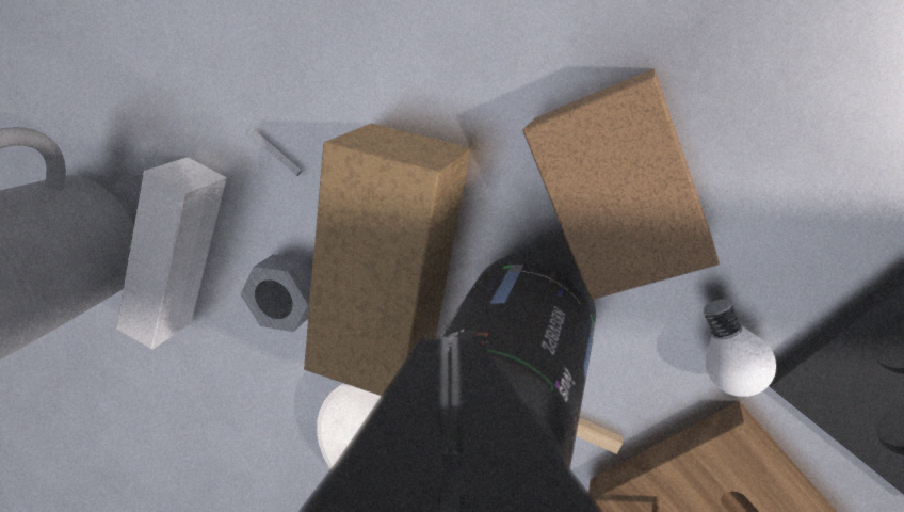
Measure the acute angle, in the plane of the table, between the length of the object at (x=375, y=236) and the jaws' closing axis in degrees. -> 80
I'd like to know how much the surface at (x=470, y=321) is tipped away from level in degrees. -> 90
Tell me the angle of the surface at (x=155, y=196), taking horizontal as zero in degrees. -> 0
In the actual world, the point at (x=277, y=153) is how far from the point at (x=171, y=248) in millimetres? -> 80
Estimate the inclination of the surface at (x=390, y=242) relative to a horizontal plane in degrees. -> 0
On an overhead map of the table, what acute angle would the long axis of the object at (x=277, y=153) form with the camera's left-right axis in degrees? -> 37
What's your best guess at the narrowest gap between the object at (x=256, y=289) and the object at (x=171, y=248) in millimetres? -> 37
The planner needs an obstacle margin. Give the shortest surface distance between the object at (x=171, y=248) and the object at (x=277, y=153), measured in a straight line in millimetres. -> 32
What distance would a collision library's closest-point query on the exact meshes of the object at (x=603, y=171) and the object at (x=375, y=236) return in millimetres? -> 36
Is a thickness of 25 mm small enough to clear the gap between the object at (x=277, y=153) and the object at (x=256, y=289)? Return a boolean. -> True
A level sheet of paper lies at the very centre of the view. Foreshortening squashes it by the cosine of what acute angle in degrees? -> 27
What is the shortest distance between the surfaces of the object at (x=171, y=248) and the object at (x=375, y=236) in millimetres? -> 85
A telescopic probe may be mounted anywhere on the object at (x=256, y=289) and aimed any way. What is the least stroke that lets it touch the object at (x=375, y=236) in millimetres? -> 17
